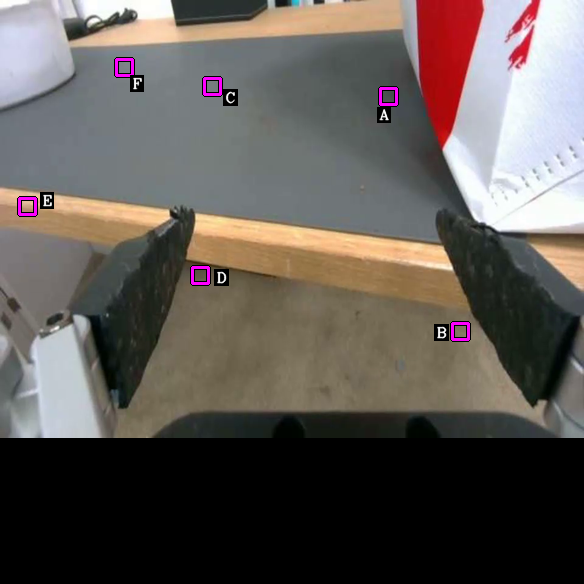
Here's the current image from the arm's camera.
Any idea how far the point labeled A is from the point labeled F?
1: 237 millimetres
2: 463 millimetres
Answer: 2
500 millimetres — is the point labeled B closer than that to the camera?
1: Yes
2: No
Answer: 2
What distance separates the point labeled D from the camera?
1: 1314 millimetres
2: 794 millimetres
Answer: 1
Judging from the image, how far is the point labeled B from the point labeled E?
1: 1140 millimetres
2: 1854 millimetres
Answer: 1
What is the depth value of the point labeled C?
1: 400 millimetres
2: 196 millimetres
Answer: 1
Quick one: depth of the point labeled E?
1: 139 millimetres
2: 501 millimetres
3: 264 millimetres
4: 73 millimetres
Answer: 3
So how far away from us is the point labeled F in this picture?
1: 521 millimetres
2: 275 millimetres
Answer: 1
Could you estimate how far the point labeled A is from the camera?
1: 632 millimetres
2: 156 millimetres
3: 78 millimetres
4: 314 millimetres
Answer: 4
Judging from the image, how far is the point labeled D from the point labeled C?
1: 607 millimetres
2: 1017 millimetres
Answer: 2
